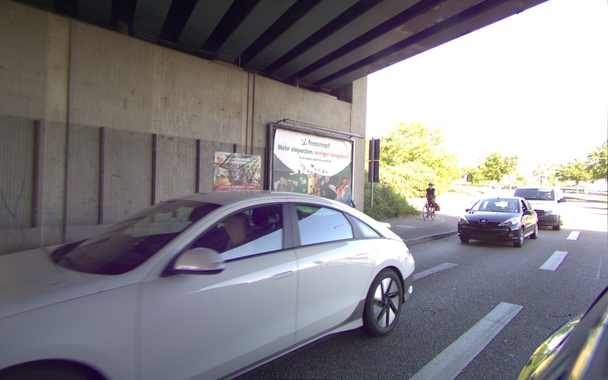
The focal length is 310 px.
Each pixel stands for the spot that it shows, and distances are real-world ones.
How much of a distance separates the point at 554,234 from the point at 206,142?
1241 cm

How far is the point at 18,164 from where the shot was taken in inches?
231

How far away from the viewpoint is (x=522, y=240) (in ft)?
29.0

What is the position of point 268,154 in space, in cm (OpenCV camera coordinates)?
(-95, -93, 944)

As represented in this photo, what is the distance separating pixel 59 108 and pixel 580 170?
73296mm

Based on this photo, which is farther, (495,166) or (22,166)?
(495,166)

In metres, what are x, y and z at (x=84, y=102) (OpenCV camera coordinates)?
(-4.47, -1.68, 6.51)

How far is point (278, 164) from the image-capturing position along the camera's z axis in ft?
31.5

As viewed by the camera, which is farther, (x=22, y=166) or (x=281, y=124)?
(x=281, y=124)

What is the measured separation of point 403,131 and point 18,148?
6695cm

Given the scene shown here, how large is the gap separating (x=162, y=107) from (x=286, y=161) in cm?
382

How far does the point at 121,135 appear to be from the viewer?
274 inches

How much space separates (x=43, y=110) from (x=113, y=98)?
1.27m

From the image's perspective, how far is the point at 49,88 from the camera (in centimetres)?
620

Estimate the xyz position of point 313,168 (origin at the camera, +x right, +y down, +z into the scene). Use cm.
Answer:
(47, -58, 1057)

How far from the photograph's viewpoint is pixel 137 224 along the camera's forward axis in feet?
8.64

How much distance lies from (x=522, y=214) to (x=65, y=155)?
11578 mm

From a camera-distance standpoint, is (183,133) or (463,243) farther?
(463,243)

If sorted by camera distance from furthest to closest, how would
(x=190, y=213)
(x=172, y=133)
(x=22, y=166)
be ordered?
(x=172, y=133) > (x=22, y=166) > (x=190, y=213)

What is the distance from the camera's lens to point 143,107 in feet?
23.8

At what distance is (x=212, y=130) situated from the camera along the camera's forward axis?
834 centimetres

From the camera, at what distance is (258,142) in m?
9.28

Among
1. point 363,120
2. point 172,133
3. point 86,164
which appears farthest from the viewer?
point 363,120
